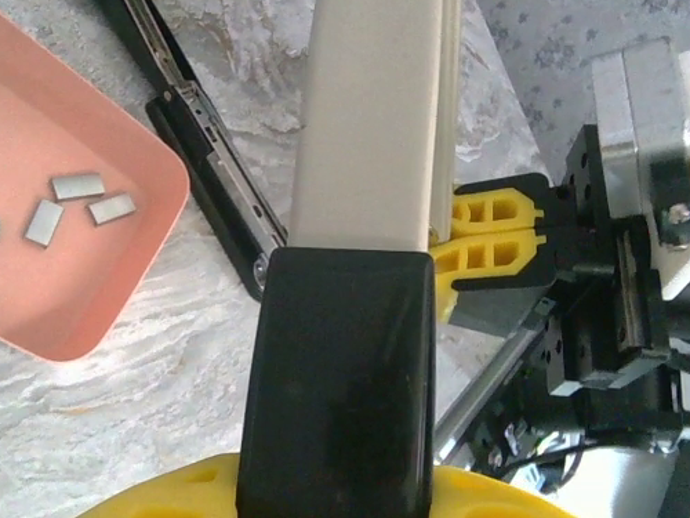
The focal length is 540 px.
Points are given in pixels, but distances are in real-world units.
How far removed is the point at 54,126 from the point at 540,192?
0.257 m

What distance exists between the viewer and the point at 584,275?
0.207 metres

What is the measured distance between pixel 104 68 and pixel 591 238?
289 millimetres

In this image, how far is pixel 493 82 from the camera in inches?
25.43

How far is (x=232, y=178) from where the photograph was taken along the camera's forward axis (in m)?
0.340

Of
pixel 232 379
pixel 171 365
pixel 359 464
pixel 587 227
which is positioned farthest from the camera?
pixel 232 379

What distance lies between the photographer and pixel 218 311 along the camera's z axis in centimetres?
34.5

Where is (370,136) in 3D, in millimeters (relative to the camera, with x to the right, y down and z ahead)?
(4, -20, 90)

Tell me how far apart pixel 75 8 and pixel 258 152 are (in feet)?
0.468

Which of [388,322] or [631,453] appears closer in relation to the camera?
[388,322]

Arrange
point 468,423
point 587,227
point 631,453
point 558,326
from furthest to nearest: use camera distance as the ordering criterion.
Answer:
point 631,453, point 468,423, point 558,326, point 587,227

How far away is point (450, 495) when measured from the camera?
7.5cm

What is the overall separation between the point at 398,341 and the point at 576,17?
2.341ft

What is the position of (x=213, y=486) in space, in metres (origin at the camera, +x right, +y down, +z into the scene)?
(-0.019, 0.033, 0.076)

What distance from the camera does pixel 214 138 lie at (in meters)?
0.341

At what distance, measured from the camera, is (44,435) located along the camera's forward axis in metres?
0.263

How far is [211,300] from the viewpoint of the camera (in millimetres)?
344

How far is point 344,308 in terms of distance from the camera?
0.083 m

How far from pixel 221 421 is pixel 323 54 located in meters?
0.283

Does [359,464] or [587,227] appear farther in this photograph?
[587,227]

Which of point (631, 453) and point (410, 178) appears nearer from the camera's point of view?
point (410, 178)

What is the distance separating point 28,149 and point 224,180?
0.361ft

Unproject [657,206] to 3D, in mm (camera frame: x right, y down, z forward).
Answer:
(92, -15, 163)
